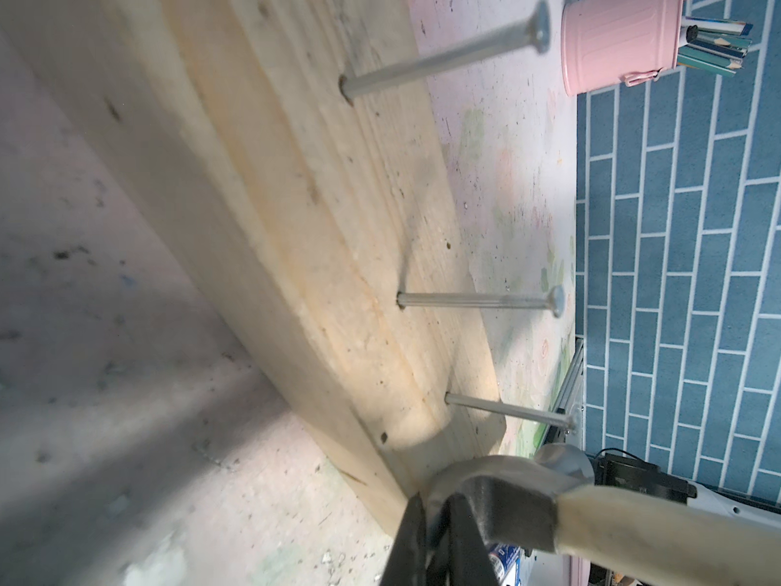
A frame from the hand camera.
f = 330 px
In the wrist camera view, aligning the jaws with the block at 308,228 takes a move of one inch left and three inches up.
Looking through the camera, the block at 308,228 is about three inches away.
